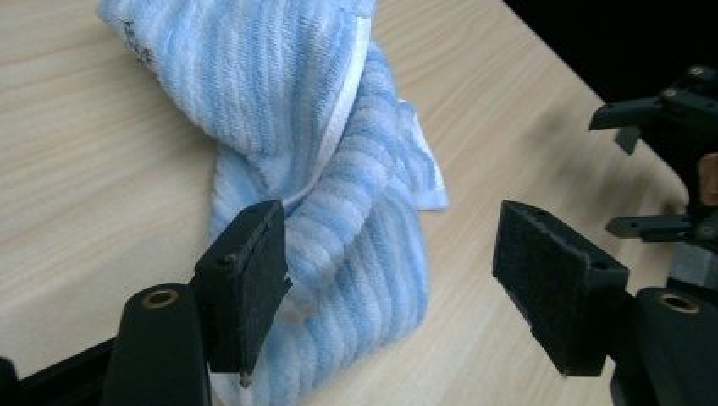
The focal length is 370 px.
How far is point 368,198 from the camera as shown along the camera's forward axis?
130 millimetres

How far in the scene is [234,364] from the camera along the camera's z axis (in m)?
0.071

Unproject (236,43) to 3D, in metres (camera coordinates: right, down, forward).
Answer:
(-0.050, -0.066, 0.150)

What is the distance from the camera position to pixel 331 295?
151 mm

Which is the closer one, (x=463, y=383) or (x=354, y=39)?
(x=354, y=39)

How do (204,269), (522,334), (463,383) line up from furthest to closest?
(522,334) → (463,383) → (204,269)

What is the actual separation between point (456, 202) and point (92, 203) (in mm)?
200

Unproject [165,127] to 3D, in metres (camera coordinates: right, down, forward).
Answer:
(-0.100, -0.039, 0.188)

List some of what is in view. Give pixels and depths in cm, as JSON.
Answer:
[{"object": "towel", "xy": [339, 153], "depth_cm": 14.2}]

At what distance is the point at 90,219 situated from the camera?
159 mm

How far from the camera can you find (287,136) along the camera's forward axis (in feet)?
0.554

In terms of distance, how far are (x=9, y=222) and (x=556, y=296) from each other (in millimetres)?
197

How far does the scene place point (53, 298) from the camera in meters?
0.143

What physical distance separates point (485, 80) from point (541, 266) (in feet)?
0.897

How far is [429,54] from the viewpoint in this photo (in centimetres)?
30.3

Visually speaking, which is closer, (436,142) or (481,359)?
(481,359)

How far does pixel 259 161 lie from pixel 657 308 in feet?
0.504

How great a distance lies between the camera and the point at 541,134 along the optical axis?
31.3cm
